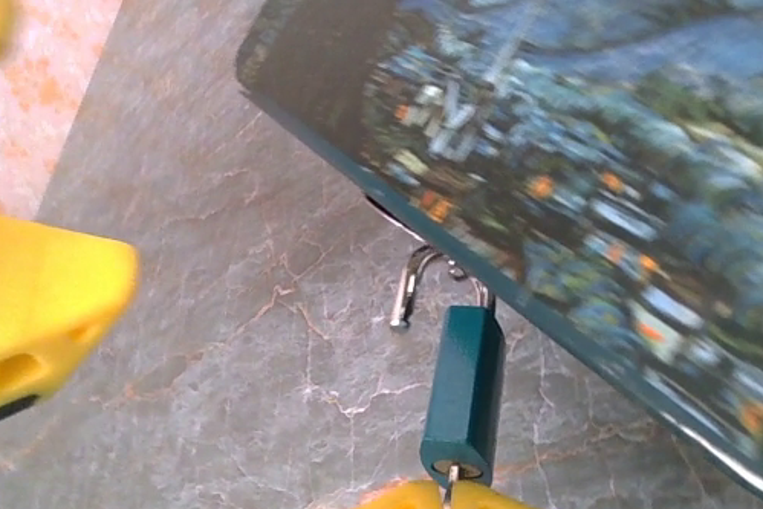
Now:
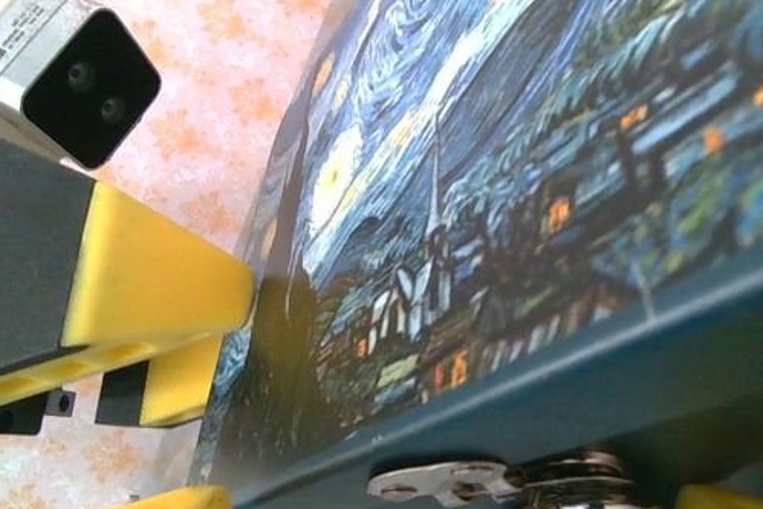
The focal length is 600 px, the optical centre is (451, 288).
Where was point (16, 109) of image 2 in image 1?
out of view
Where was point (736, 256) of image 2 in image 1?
moved
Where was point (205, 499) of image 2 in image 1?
moved
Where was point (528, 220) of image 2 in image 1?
moved
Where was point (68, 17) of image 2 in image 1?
out of view
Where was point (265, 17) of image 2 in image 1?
out of view
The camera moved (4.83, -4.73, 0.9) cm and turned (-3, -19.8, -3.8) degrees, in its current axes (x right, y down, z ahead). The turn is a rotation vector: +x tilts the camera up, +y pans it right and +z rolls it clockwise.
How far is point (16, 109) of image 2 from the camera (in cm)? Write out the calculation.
Same point in image 1: out of view, so can't triangulate
Estimated depth: about 16.6 cm
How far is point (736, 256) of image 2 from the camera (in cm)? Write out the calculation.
Same point in image 1: it moved, so can't triangulate
Estimated depth: about 3.9 cm
